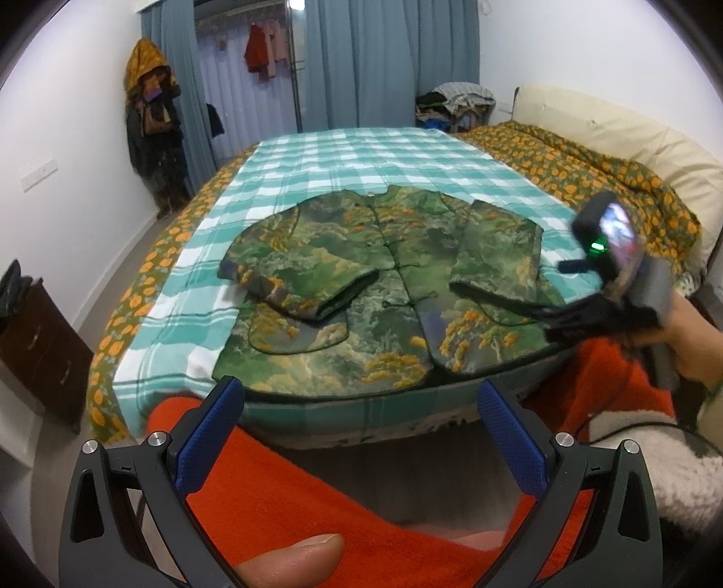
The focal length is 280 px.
<question>Give me the range from the camera to point [368, 367]. Answer in mm.</question>
<answer>320</answer>
<question>Is it point [378, 72] or point [484, 166] that's farther from the camera?</question>
<answer>point [378, 72]</answer>
<question>Given point [382, 158] and point [225, 147], return the one farther from the camera.</question>
<answer>point [225, 147]</answer>
<question>which one closer to camera, point [243, 279] or point [547, 437]?</question>
<answer>point [547, 437]</answer>
<question>Distance of point [243, 279] relative to point [378, 72]? Answer in mm.</question>
<answer>2393</answer>
